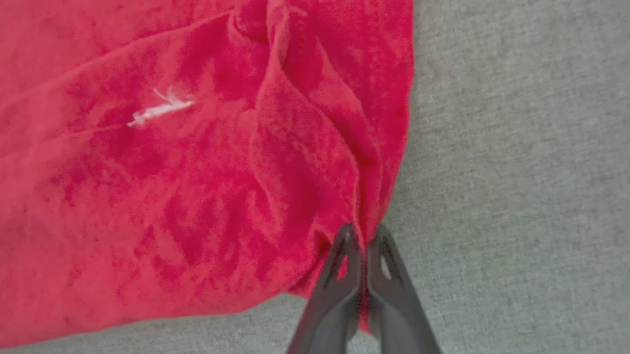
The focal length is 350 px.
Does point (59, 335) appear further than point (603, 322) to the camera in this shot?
Yes

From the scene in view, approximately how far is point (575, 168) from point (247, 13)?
4.74 inches

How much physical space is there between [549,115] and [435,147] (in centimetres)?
3.9

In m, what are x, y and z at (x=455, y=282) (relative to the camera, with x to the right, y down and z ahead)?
(0.049, 0.037, 0.118)

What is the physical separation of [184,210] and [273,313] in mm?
49

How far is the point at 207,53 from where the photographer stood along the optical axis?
0.417ft

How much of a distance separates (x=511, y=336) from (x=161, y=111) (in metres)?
0.146

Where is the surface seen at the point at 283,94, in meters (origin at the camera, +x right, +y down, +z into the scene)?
(-0.010, -0.025, 0.112)

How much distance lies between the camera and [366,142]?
0.356ft

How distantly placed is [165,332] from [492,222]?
0.130 meters

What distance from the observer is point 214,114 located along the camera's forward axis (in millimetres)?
126

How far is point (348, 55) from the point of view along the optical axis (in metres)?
0.118

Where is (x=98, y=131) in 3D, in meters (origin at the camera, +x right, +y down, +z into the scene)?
(-0.075, -0.016, 0.135)

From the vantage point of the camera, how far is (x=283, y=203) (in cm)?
11.4

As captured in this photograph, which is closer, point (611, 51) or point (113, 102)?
point (611, 51)

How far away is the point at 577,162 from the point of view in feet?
0.350

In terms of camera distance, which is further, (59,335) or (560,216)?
(59,335)

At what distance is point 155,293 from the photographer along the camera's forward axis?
13.4 cm

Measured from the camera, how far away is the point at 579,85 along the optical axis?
10.6cm

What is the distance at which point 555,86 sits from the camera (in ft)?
0.353

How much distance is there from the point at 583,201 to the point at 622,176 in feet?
0.049
